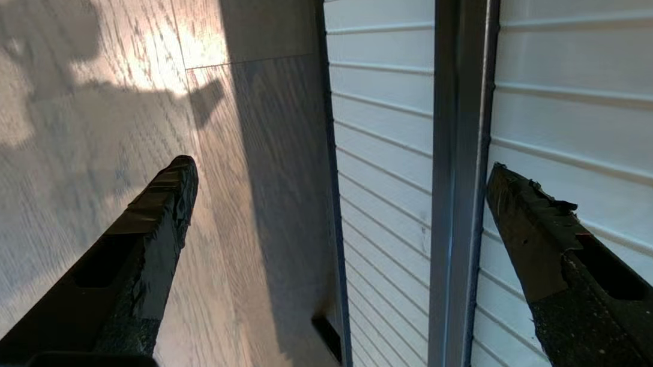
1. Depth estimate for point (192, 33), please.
~13.3 in.
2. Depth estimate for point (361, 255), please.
~11.8 in.
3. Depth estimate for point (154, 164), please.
~14.1 in.
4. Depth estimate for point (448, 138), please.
~6.5 in.
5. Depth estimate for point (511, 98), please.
~5.7 in.
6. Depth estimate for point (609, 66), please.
~4.4 in.
